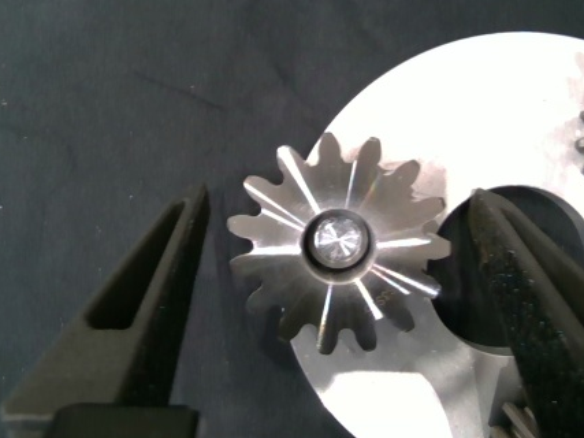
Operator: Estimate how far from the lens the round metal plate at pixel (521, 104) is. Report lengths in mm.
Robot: 127 millimeters
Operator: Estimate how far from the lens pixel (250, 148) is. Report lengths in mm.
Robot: 138 millimeters
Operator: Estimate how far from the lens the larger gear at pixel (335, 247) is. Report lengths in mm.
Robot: 110 millimeters
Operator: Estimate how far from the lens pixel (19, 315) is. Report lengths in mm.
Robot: 147 millimeters
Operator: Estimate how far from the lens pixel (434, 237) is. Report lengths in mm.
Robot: 108 millimeters
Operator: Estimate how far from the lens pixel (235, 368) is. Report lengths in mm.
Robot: 145 millimeters
